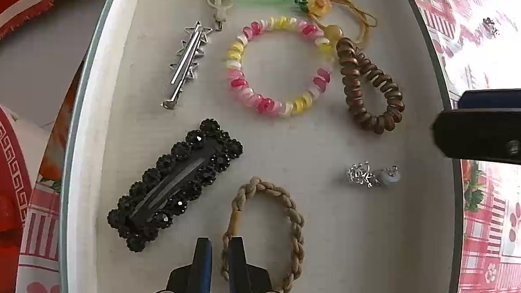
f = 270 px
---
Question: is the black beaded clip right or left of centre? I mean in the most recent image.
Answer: left

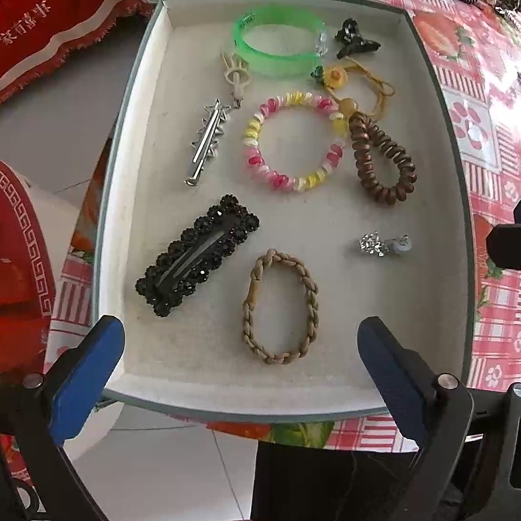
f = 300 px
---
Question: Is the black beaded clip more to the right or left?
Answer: right

